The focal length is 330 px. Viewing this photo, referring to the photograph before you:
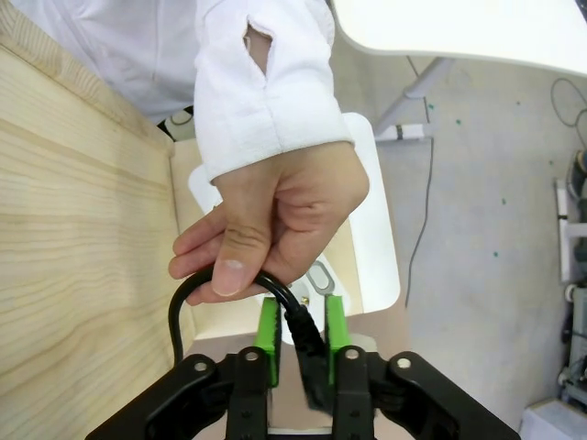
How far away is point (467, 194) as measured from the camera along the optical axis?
52.83 inches

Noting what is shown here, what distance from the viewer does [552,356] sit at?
1335mm

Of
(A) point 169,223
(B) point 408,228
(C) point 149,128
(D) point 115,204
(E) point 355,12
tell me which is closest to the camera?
(D) point 115,204

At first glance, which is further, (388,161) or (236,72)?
(388,161)

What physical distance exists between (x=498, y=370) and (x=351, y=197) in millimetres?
1690

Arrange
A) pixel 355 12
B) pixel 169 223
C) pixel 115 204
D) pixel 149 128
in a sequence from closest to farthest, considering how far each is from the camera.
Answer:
pixel 115 204 < pixel 149 128 < pixel 169 223 < pixel 355 12

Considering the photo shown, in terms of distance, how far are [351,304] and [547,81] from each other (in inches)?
78.06

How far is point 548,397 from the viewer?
133.1 centimetres

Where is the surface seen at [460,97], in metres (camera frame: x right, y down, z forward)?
(0.787, -0.609, 1.356)

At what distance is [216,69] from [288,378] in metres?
0.336

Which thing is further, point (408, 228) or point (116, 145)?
point (408, 228)

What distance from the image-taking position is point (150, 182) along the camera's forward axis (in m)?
0.258

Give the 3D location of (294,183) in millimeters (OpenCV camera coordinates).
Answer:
(0, -19, 149)

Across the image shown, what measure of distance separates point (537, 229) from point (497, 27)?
1.329 meters

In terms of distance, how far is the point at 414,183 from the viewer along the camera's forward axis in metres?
1.337

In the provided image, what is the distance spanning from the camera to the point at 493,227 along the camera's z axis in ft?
4.398

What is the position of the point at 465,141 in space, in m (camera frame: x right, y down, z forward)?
(0.782, -0.388, 1.350)

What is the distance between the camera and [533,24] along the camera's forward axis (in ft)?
1.347

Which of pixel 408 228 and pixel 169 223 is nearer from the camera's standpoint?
pixel 169 223

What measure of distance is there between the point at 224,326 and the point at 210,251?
0.522 feet

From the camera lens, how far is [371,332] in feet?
1.210

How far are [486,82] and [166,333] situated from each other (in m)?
1.748

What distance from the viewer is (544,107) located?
1.376m
